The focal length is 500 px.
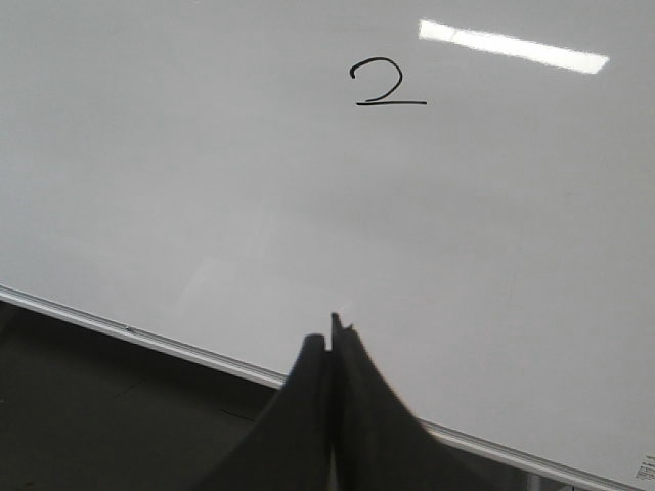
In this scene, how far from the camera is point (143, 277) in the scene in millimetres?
514

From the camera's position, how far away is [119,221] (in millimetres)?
500

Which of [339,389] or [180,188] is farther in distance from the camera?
[180,188]

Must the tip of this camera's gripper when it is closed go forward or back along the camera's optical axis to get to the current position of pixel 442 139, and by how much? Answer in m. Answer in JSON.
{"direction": "forward", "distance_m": 0.291}

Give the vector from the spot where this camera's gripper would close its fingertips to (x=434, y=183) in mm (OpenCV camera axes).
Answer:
(88, -74, 302)

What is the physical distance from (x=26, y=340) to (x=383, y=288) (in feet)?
3.893

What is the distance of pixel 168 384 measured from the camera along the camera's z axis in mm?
1245

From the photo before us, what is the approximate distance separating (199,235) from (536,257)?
0.994 ft

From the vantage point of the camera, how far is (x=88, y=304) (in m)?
0.541

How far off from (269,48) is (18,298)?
39.2 centimetres

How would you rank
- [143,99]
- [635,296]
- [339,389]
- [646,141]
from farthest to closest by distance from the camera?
[143,99]
[635,296]
[646,141]
[339,389]

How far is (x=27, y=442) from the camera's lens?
1.143 m

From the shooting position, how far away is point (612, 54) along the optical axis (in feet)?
1.191

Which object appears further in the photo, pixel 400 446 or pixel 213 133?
pixel 213 133

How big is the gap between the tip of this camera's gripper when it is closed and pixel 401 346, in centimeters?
36.8

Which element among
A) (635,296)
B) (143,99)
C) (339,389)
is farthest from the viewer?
(143,99)

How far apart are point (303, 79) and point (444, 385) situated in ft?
0.995

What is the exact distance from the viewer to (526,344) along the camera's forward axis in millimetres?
442

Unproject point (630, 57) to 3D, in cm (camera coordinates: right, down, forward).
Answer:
(21.8, -12.5, 36.1)

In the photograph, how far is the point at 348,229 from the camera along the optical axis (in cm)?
44.8

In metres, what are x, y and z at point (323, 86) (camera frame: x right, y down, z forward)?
(0.000, -0.121, 0.416)

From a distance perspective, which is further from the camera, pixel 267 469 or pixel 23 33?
pixel 23 33

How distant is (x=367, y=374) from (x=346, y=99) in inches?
13.81

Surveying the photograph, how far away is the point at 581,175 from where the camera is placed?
39.1cm

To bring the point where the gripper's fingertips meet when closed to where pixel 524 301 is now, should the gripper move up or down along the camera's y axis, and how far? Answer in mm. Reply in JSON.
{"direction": "down", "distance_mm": 25}

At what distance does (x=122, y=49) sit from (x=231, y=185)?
0.150 m

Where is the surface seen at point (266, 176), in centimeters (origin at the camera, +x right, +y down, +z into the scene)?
(-5.2, -5.1, 45.0)
